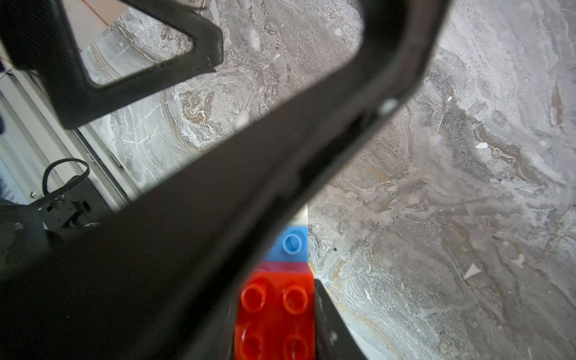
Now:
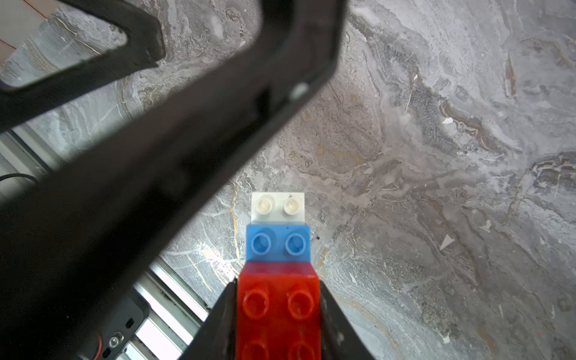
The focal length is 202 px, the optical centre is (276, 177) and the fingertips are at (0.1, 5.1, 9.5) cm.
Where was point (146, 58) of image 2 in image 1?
[206, 64]
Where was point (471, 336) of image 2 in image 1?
out of view
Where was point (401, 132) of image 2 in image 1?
[429, 153]
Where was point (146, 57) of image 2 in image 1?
[207, 62]
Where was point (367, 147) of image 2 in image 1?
[393, 165]
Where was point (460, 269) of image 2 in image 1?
[485, 302]
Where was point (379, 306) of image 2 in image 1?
[392, 328]
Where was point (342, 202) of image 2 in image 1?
[362, 217]
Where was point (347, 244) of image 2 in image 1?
[364, 259]
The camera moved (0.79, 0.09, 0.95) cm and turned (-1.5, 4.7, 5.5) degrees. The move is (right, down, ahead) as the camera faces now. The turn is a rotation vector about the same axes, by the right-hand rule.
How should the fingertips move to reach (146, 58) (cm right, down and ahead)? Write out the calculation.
In image 1: (206, 64)
Lens distortion: small
Without the rotation = (206, 64) rotated by (1.5, -4.7, -5.5) degrees = (174, 61)
Parallax in x = 174 - 146 = 28 px
Pixels from centre = 174 - 276 = -102 px
Depth = (focal length * move right - pixels from centre * move ahead) / parallax = (202 * 0.79 - (-102) * 0.95) / 28 = (159.58 - (-96.9)) / 28 = 256.48 / 28 = 9.2 cm
Right of the camera ≈ -5.9 cm
Down from the camera ≈ -5.1 cm
From the fingertips = (right, down, depth) - fingertips = (-5.9, -5.1, 9.2) - (0.1, 5.1, 9.5) = (-6.0, -10.2, -0.3) cm
Between the fingers? no
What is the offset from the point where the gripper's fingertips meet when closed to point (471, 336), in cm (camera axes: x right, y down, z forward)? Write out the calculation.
In image 1: out of view, so can't triangulate
Depth ≈ 21.5 cm
Right of the camera ≈ 20.9 cm
Down from the camera ≈ 15.8 cm
From the fingertips = (right, down, depth) - fingertips = (20.9, 15.8, 21.5) - (0.1, 5.1, 9.5) = (20.8, 10.7, 12.0) cm
Between the fingers? no
